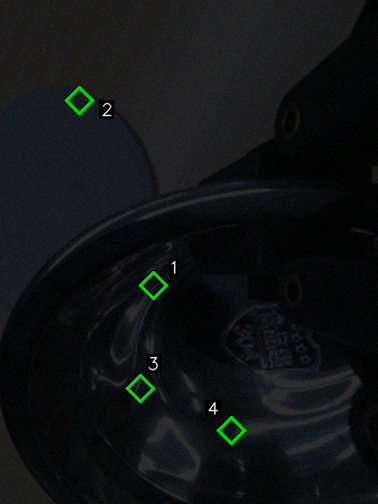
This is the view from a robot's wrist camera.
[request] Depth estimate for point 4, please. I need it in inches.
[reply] 6.5 in
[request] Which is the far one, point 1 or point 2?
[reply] point 2
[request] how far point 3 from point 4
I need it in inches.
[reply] 1.6 in
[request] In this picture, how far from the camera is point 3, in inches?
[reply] 6.3 in
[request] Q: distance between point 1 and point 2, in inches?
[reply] 6.9 in
